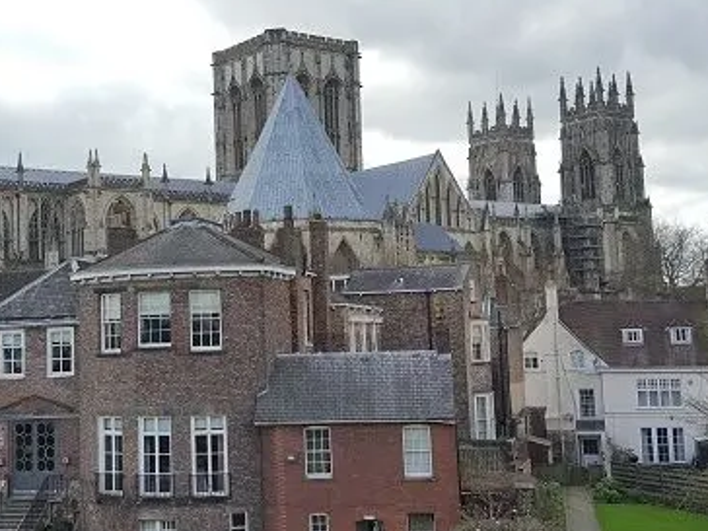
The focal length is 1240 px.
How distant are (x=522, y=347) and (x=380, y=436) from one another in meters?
24.9

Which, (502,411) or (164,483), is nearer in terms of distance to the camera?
(164,483)

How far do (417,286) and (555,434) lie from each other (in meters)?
14.6

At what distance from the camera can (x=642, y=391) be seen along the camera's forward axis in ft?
181

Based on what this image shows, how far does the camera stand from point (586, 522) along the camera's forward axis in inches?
1602

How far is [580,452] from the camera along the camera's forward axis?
2189 inches

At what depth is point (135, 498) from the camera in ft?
106

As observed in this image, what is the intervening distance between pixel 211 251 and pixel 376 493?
758cm

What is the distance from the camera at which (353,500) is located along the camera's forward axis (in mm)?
31742

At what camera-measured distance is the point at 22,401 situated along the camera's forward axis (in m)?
36.3

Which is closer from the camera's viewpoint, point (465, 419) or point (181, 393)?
point (181, 393)

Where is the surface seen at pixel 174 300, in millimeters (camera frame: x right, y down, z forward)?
(-4744, 927, 32381)

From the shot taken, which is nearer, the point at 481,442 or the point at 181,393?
the point at 181,393

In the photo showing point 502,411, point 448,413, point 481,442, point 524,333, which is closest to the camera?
point 448,413

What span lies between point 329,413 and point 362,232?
1153 inches

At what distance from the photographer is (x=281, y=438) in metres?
31.9

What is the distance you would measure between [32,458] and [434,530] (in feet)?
41.4

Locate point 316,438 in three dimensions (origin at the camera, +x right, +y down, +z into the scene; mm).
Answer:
(-992, 4464, 32074)

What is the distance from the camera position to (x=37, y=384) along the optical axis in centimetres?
3645

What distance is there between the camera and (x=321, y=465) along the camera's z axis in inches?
1259

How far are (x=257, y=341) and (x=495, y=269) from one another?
42761 millimetres

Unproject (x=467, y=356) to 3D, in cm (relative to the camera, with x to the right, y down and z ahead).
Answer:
(400, 323, 4437)

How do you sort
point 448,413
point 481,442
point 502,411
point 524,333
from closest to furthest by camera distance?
point 448,413 < point 481,442 < point 502,411 < point 524,333
